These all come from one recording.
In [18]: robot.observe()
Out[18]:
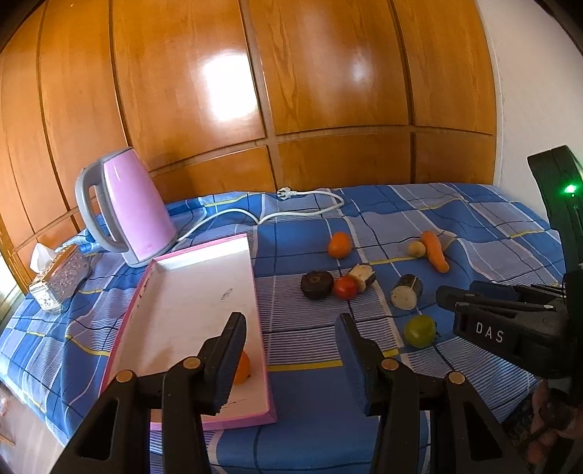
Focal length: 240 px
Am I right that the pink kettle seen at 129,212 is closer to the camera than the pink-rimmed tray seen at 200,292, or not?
no

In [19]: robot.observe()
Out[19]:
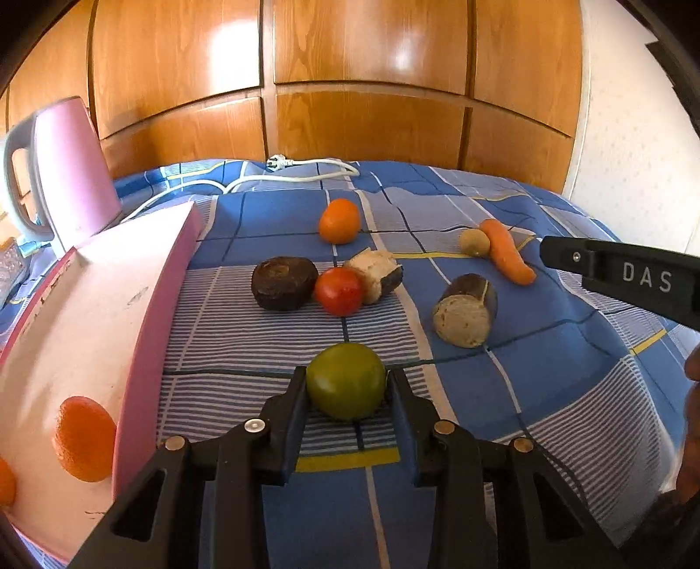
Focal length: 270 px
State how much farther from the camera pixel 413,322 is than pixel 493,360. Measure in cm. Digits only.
2.3

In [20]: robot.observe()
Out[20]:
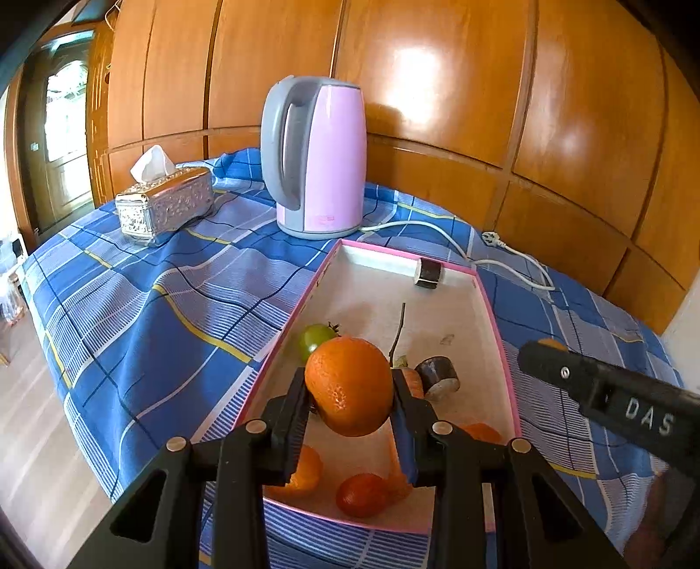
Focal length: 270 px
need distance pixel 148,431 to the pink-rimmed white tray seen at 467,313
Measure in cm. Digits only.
32.5

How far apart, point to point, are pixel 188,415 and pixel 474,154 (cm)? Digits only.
58.5

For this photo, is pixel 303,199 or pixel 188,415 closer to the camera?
pixel 188,415

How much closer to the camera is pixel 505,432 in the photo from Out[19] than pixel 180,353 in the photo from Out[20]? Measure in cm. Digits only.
10.0

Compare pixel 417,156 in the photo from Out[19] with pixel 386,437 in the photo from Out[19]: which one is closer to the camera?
pixel 386,437 in the photo from Out[19]

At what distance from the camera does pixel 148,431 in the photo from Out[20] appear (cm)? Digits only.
12.7

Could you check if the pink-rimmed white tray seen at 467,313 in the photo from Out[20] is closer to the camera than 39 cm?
yes

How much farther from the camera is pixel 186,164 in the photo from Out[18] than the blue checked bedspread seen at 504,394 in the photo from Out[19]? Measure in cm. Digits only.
43.9

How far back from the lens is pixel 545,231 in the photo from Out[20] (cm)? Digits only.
44.6

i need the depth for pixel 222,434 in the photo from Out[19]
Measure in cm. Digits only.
9.8

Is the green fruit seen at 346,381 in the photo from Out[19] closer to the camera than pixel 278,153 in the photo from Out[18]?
yes

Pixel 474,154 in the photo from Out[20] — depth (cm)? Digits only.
42.3

